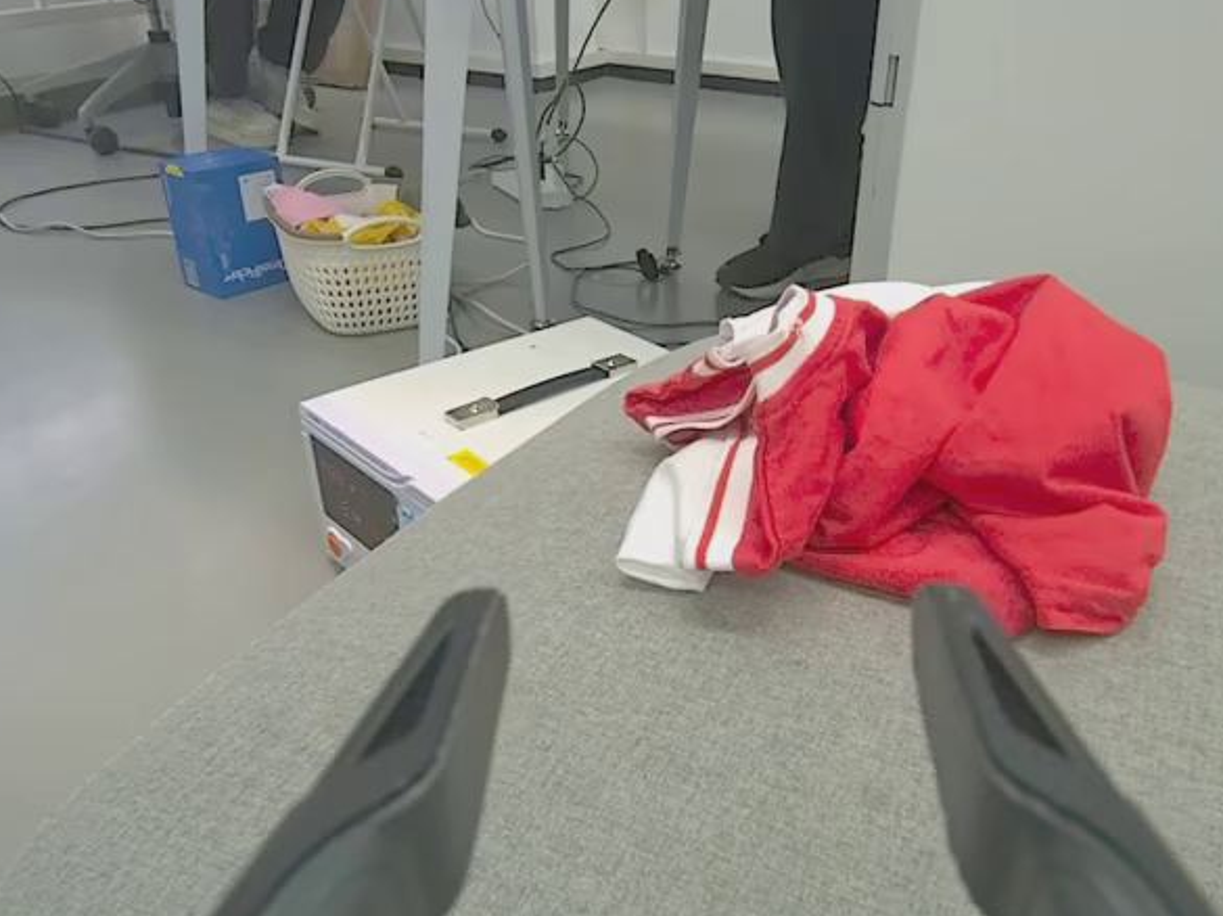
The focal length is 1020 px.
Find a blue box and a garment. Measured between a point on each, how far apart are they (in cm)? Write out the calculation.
Blue box: at (220, 220), depth: about 142.3 cm
Garment: at (943, 438), depth: about 31.5 cm
Difference across the image: about 83.0 cm
Depth difference = 142.3 - 31.5 = 110.8 cm
Distance = sqrt(difference across the image^2 + depth difference^2) = sqrt(83.0^2 + 110.8^2) = 138.4 cm
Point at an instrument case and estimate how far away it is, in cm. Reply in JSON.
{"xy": [471, 408], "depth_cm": 82.8}
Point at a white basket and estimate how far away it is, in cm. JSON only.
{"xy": [356, 275], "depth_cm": 130.6}
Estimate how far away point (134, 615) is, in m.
0.945
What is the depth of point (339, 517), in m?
0.851
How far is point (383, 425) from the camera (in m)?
0.804
